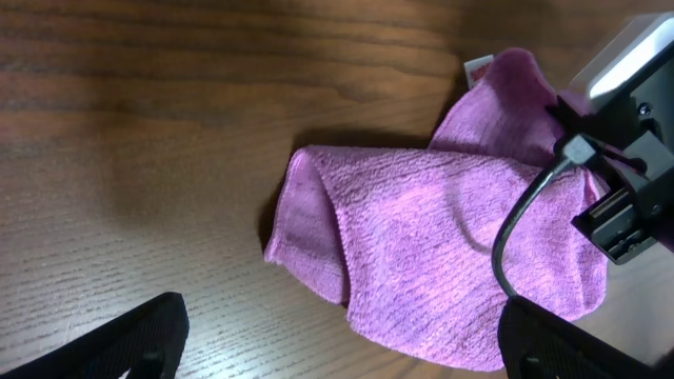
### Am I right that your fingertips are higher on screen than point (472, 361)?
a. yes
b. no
a. yes

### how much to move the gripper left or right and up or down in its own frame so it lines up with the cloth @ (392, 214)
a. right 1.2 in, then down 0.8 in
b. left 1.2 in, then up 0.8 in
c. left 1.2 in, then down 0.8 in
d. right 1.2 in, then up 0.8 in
a. right 1.2 in, then down 0.8 in

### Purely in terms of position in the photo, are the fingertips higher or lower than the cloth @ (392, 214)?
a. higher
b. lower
b. lower

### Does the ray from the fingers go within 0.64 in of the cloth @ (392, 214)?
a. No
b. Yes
a. No

